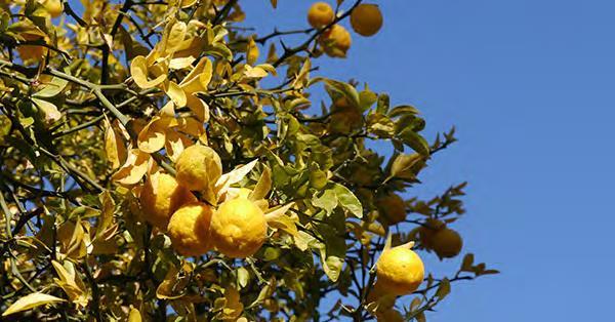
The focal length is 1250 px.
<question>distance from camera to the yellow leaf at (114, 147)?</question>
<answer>86.5 centimeters.</answer>
